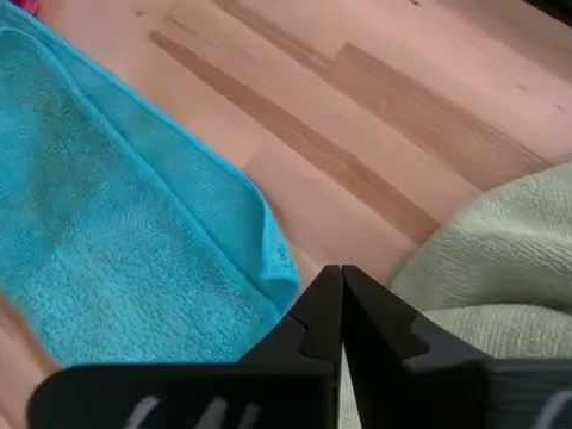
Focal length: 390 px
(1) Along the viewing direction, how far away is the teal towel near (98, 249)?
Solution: Depth: 10 inches.
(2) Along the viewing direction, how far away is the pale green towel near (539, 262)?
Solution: Depth: 6 inches.
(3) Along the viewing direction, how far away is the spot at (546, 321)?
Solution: Depth: 6 inches.
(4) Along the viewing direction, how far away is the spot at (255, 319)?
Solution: Depth: 9 inches.
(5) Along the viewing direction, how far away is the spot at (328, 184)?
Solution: Depth: 9 inches.
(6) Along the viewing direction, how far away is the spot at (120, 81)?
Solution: Depth: 11 inches.
